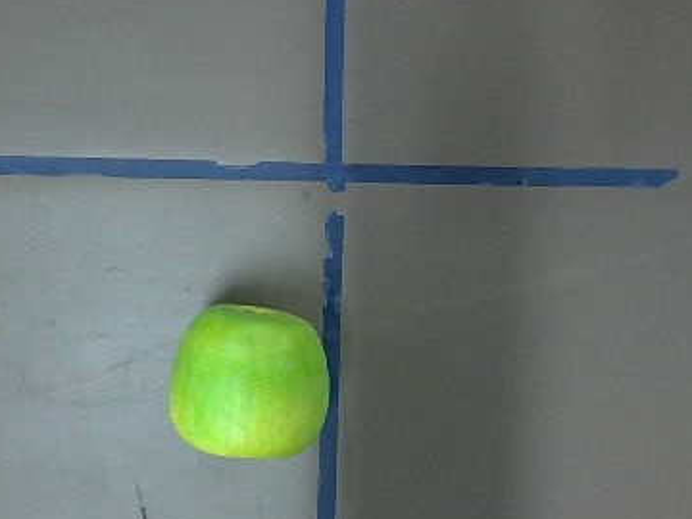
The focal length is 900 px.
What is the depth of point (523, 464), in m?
0.51
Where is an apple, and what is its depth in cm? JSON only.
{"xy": [250, 373], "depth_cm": 43.5}
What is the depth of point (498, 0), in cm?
46.1
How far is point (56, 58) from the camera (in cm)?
46.4
